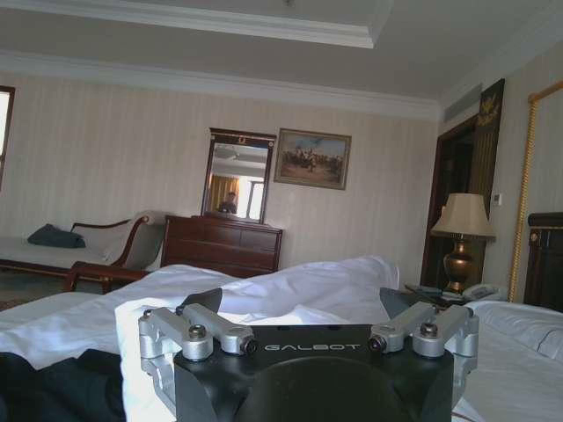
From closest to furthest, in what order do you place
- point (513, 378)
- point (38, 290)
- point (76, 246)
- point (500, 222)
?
1. point (513, 378)
2. point (500, 222)
3. point (38, 290)
4. point (76, 246)

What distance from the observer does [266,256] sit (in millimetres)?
3358

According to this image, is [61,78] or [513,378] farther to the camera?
[61,78]

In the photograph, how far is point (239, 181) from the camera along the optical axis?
3805 millimetres

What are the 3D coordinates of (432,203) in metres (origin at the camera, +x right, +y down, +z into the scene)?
(1.599, -0.118, 3.688)

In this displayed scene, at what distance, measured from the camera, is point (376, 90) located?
3737 millimetres

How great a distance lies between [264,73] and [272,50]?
1.717 feet

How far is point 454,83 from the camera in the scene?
3.35m

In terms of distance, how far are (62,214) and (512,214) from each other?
4.29m

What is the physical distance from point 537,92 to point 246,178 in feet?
8.56

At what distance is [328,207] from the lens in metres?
3.81

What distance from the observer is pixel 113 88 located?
12.749ft

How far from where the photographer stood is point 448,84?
3.38 meters

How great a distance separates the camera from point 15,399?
0.47 meters

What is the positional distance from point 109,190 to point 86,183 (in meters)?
0.27

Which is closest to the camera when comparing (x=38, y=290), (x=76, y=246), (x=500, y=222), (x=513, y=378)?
(x=513, y=378)

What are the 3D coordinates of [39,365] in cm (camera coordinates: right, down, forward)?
(-47.8, 29.7, 67.7)

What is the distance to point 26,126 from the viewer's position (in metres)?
3.89

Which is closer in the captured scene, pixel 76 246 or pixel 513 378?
pixel 513 378

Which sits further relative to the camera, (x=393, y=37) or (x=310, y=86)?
(x=310, y=86)

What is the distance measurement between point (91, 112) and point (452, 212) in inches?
150.71

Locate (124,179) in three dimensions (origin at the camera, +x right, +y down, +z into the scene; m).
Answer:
(-1.760, -0.388, 3.858)

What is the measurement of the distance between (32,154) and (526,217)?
4.72 meters
